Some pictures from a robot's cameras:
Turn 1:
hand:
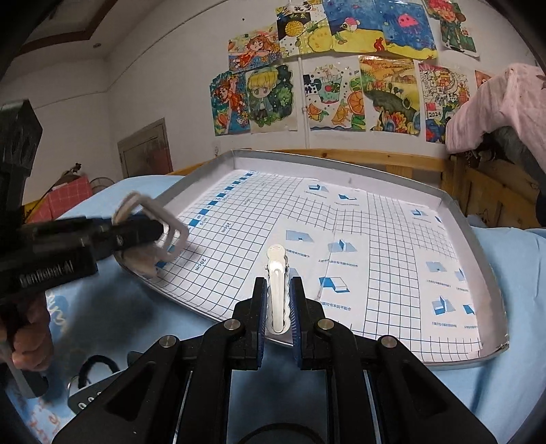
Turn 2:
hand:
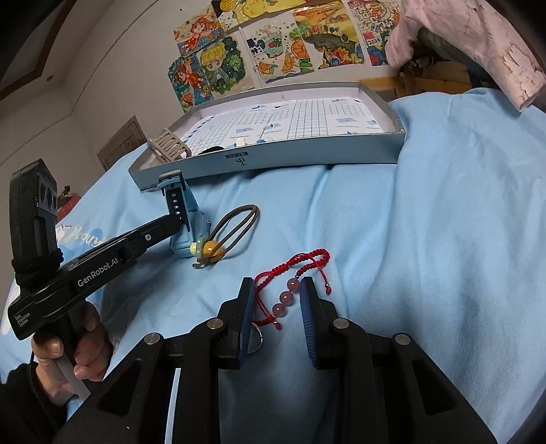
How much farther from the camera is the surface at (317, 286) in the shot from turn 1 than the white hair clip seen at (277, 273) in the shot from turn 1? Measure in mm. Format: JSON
{"result_mm": 29}
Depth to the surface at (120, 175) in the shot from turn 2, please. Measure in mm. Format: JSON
{"result_mm": 304}
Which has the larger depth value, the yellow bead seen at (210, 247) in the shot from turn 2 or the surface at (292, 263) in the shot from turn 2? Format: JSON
{"result": "yellow bead seen at (210, 247) in the shot from turn 2"}
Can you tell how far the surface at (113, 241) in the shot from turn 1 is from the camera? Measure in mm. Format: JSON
{"result_mm": 105}
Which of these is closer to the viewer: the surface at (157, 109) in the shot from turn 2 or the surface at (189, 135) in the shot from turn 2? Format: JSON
{"result": "surface at (189, 135) in the shot from turn 2"}
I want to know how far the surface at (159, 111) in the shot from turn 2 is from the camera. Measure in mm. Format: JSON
{"result_mm": 1090}
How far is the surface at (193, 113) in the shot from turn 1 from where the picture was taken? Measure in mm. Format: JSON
{"result_mm": 1082}
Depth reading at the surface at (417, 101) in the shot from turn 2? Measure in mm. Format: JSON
{"result_mm": 205}
